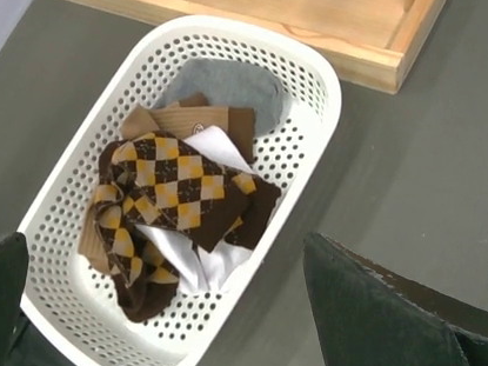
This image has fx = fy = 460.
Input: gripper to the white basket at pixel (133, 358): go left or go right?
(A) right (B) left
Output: B
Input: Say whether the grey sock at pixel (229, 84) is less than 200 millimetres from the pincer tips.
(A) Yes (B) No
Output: B
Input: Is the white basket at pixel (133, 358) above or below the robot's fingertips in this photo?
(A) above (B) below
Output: B
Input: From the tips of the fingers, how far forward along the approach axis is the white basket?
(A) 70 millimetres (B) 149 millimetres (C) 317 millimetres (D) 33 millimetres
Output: A
